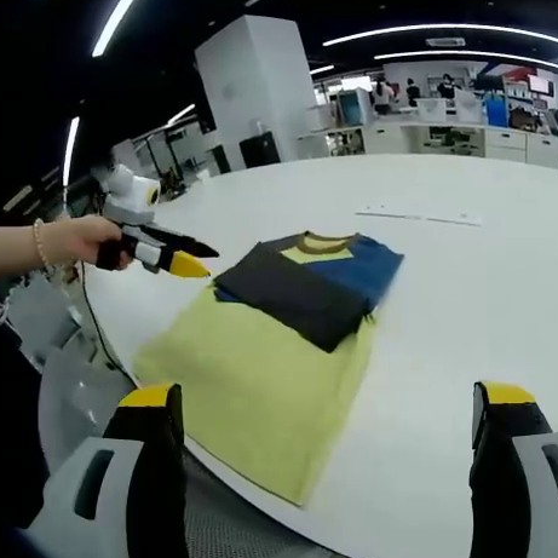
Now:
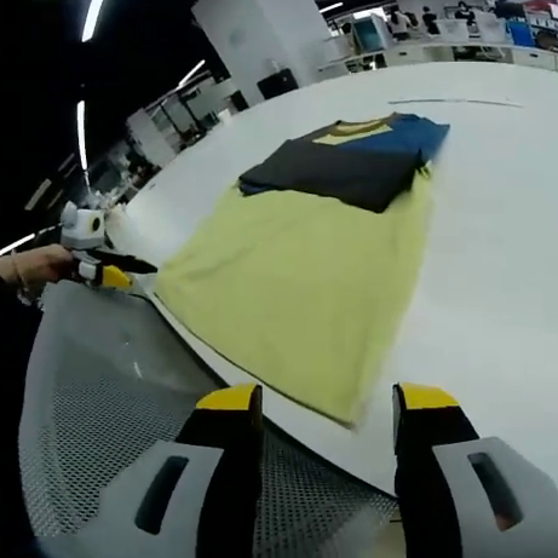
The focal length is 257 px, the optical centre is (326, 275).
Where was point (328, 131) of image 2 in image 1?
[296, 242]
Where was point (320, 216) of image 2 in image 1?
[281, 345]
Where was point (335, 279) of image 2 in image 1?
[290, 406]
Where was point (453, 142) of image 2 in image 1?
[404, 275]
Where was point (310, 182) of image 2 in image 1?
[275, 305]
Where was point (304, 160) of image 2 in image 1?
[271, 277]
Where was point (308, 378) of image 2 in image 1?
[269, 475]
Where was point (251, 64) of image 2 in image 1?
[237, 122]
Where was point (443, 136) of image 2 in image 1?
[395, 270]
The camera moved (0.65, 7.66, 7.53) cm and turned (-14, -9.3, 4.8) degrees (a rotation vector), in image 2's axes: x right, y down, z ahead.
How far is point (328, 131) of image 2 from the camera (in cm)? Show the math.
In image 1: (296, 242)
Lens distortion: too large to triangulate
Depth by eye ~ 43.3 cm
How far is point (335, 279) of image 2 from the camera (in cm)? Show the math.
In image 1: (290, 406)
Lens distortion: too large to triangulate
Depth by eye ~ 21.0 cm
